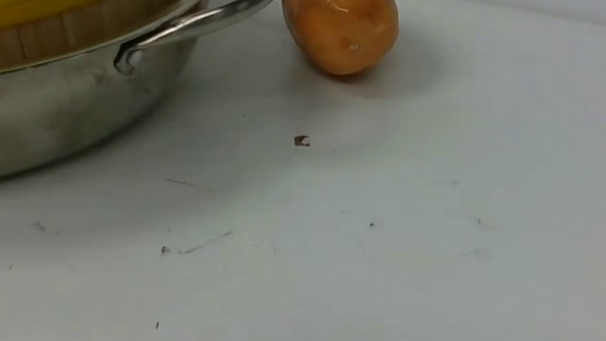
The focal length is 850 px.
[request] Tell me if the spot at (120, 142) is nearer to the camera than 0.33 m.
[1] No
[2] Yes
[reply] 1
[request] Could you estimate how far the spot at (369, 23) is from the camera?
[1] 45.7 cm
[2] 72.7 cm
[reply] 1
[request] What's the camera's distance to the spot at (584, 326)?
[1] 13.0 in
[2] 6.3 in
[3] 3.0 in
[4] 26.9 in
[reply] 1
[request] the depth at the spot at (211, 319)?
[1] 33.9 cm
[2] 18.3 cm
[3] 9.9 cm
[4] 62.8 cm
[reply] 1
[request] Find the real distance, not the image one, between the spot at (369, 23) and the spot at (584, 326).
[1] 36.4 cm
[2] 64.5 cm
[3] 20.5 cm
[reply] 3
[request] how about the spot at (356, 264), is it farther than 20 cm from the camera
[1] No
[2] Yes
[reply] 2
